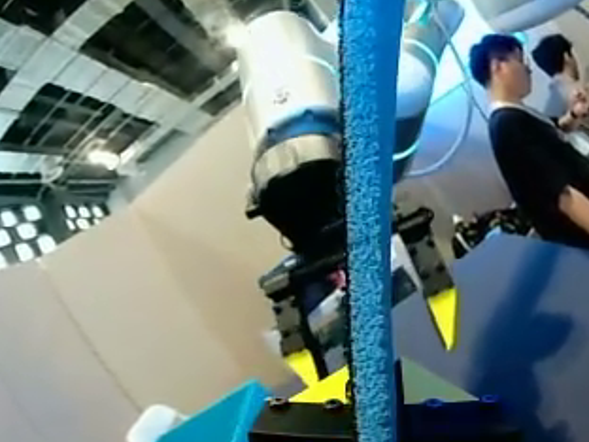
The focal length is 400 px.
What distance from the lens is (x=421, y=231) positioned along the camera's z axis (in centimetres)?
26.7

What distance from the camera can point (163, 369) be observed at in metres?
2.41

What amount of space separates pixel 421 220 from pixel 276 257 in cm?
228.4

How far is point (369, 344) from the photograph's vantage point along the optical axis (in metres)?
0.06

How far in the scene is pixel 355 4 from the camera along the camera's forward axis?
1.99 inches

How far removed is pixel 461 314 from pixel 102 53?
5.89 meters

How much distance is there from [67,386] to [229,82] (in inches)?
243.40

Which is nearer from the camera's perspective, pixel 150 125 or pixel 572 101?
pixel 572 101

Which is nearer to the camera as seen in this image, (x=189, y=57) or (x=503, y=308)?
(x=503, y=308)

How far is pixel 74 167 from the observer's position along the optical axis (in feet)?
21.22

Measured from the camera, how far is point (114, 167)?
23.677 ft

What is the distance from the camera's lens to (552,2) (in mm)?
276

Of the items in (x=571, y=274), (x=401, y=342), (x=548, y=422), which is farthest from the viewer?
(x=401, y=342)

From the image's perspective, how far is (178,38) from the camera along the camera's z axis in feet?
18.97

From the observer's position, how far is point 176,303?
8.742 ft

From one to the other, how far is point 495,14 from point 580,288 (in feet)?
1.45

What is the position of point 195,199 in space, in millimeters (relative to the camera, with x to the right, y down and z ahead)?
(-665, -138, 2608)

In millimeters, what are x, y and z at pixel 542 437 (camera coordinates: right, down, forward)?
(253, 242, 325)

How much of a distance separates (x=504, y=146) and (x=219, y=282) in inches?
78.86

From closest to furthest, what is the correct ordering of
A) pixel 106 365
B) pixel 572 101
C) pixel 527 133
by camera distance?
pixel 527 133
pixel 572 101
pixel 106 365

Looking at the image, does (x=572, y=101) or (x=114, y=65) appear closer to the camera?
(x=572, y=101)

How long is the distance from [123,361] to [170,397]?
0.38 m

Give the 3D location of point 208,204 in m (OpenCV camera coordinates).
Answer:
(-0.569, -0.101, 2.589)
